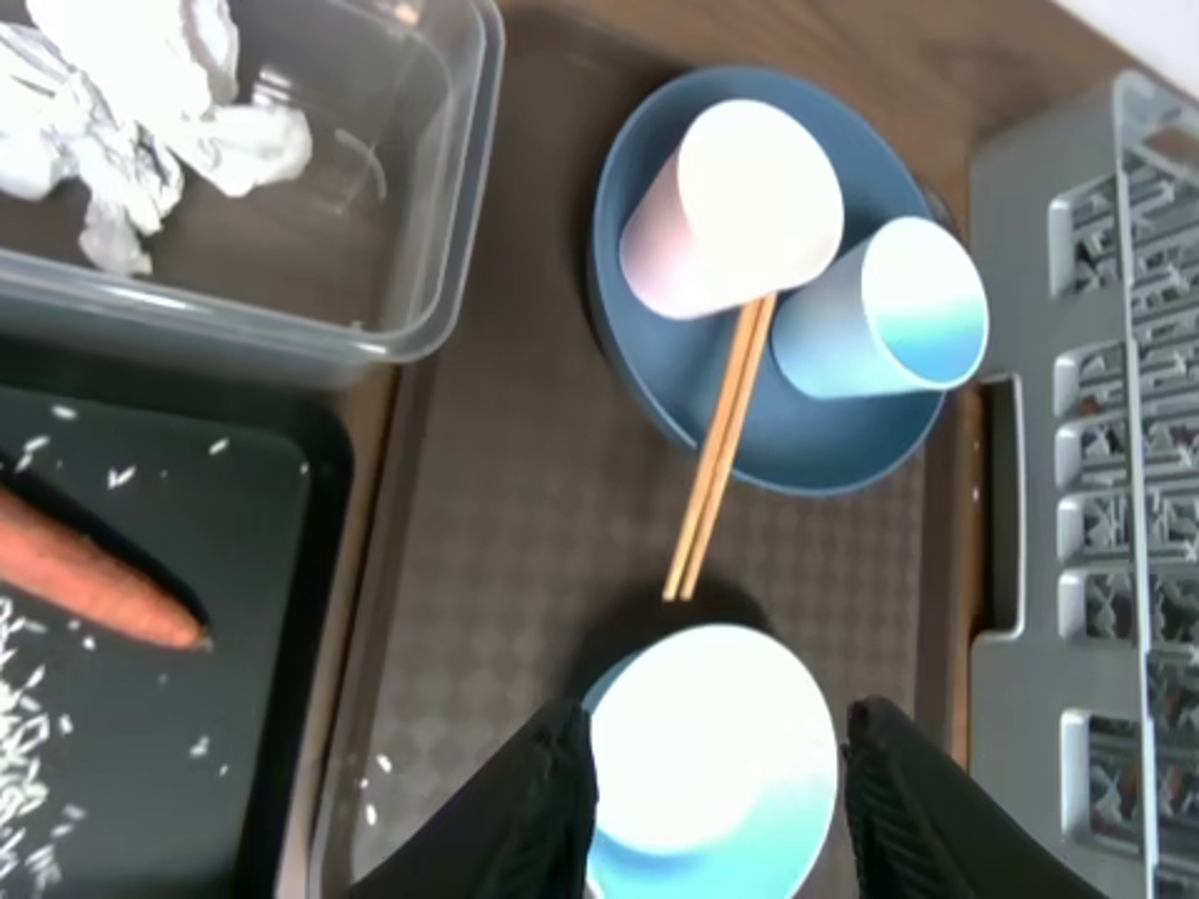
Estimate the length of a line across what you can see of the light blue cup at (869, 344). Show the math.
True size ~ 9.9 cm
Edge pixels: (804, 393), (972, 267)
Size in the image = sqrt((972 - 804)**2 + (393 - 267)**2) = 210 px
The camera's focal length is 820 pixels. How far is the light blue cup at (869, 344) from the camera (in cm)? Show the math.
Depth = focal length * true size / size in the image = 820 * 9.9 / 210 = 38.7 cm
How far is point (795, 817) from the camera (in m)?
0.344
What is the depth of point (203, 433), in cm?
28.5
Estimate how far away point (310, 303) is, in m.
0.311
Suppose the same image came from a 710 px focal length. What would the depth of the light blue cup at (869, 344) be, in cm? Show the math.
Depth = focal length * true size / size in the image = 710 * 9.9 / 210 = 33.5 cm
